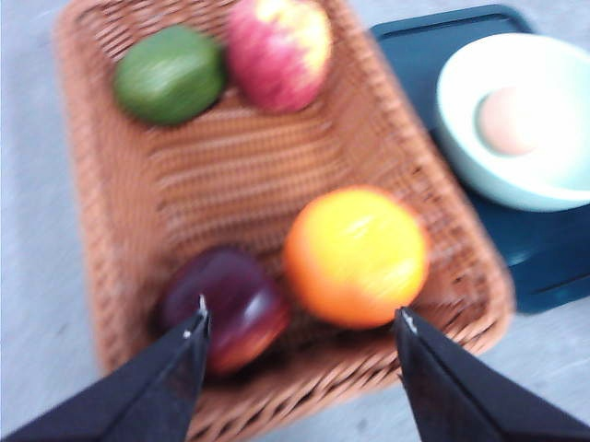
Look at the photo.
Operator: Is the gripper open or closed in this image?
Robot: The gripper is open.
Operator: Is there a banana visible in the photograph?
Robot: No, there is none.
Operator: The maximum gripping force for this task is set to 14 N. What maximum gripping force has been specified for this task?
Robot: The maximum gripping force specified for this task is 14 N.
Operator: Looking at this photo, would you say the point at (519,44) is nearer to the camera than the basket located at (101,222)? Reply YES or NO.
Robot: NO
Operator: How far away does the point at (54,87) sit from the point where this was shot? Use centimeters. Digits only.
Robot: 33.1
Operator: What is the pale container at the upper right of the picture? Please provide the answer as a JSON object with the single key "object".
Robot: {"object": "bowl"}
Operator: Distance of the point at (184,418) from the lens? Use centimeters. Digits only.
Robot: 10.3
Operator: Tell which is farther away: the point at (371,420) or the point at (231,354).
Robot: point at (371,420)
